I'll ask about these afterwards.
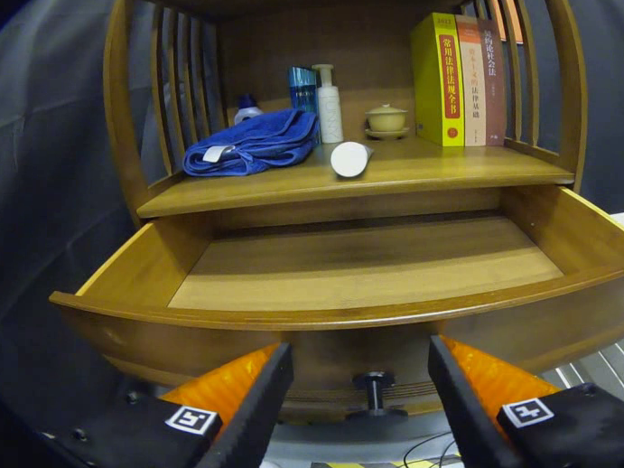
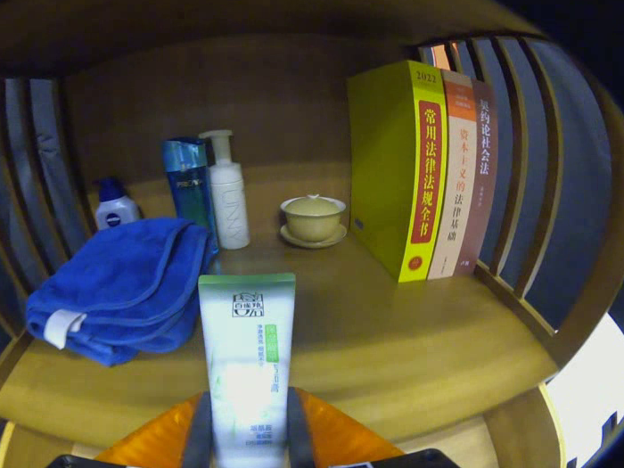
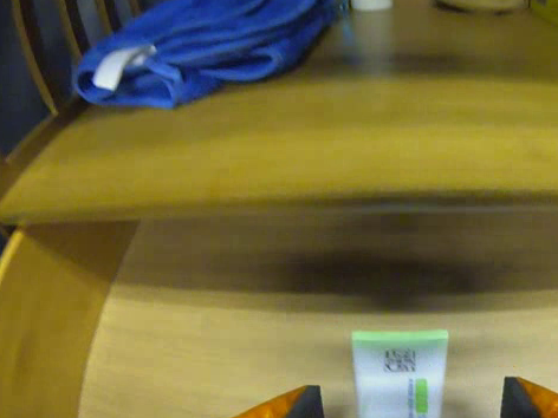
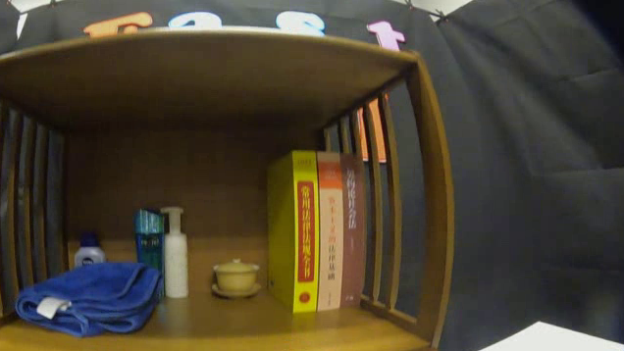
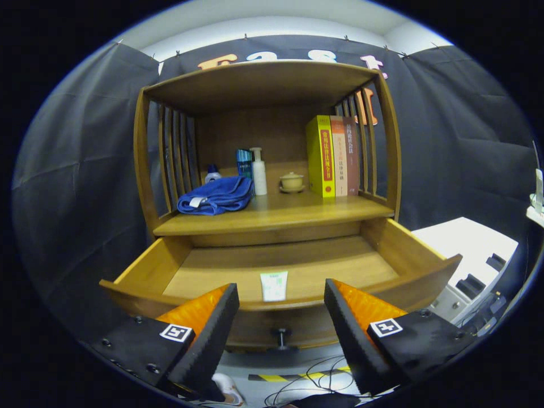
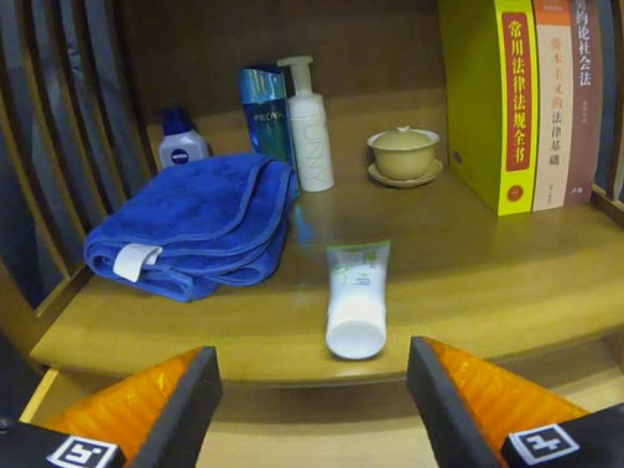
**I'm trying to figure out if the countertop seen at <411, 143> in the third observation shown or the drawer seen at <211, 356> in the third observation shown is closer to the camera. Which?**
the countertop

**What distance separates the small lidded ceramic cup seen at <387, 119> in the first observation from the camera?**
47.6 cm

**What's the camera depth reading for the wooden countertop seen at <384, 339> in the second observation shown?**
22.4 cm

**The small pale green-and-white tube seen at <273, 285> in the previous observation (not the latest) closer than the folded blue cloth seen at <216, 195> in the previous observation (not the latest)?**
yes

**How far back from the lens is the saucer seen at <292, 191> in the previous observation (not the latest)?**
60.1 cm

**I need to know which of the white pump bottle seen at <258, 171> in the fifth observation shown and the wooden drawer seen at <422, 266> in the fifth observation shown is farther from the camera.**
the white pump bottle

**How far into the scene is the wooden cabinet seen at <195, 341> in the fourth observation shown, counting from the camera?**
29.3 cm

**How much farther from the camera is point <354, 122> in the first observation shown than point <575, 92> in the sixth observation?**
26.9 cm

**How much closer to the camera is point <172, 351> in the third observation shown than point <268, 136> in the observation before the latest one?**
39.3 cm

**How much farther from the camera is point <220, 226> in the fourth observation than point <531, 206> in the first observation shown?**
27.1 cm

